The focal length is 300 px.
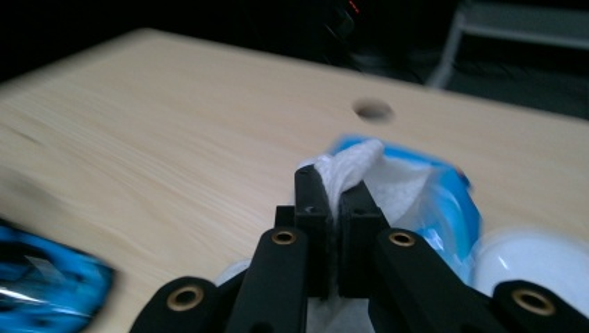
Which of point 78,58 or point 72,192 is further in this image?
point 78,58

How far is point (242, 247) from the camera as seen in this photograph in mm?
266

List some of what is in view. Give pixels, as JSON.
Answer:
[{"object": "white wipe", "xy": [347, 163]}]

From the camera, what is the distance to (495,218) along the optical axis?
10.59 inches

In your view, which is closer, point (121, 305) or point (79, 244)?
point (121, 305)

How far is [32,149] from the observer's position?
404mm

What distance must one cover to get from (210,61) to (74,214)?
374mm

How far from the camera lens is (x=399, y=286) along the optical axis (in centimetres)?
5.7

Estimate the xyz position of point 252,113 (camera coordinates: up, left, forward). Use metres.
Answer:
(0.077, 0.058, 0.428)

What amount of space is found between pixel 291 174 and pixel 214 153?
0.103 metres

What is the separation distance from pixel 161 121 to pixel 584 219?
48.6 centimetres

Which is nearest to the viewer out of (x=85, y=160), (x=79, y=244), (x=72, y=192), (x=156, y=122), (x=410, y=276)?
(x=410, y=276)

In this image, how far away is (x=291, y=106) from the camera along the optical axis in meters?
0.433

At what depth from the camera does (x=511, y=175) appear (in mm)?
305

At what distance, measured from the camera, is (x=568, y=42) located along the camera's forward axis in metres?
1.302

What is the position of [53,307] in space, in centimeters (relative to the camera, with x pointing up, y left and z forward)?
(-10.4, 17.8, 22.3)

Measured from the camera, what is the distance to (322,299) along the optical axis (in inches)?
3.25

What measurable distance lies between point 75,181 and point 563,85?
2.199 meters
